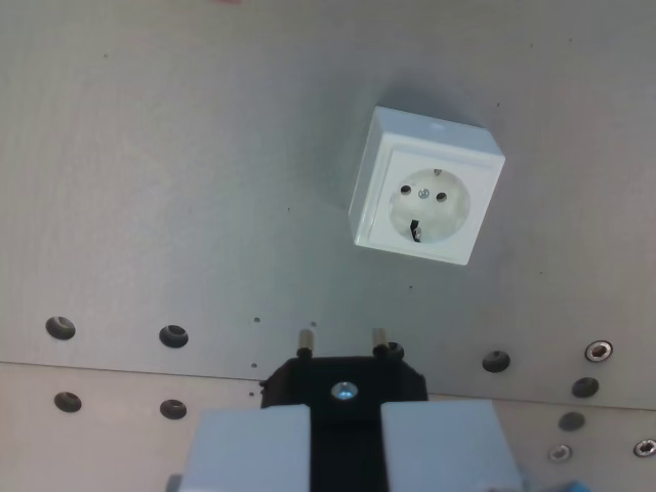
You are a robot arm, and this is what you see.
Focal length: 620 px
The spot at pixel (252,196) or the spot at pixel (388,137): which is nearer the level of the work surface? the spot at pixel (252,196)
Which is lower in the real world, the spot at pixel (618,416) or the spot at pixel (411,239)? the spot at pixel (618,416)
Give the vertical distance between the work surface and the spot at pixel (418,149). 50 mm
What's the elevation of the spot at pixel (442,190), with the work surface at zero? 35 mm
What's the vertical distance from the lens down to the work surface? 328 mm
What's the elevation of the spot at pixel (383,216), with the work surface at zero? 51 mm
